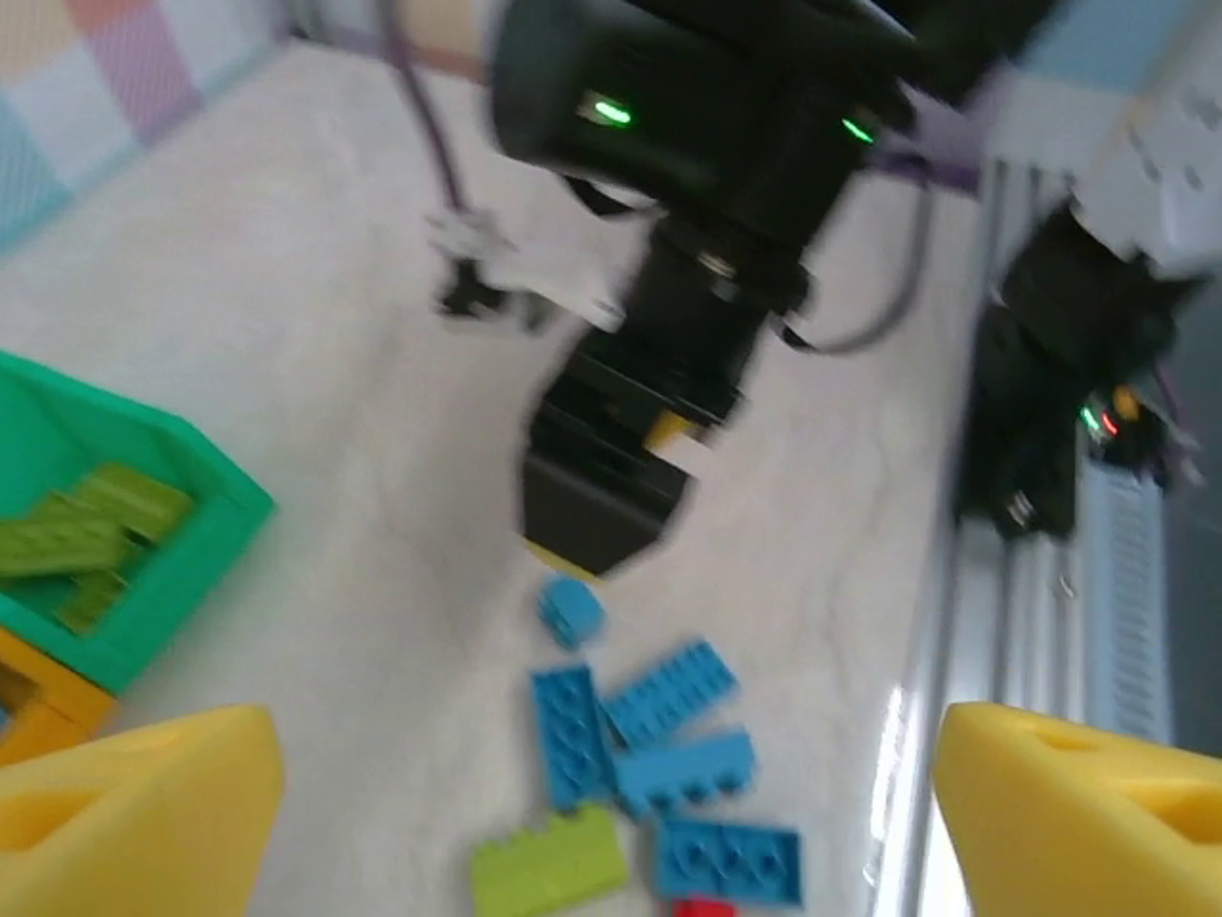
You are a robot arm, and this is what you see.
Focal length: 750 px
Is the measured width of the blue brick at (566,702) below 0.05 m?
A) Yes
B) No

A)

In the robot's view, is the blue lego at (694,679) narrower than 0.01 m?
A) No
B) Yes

A)

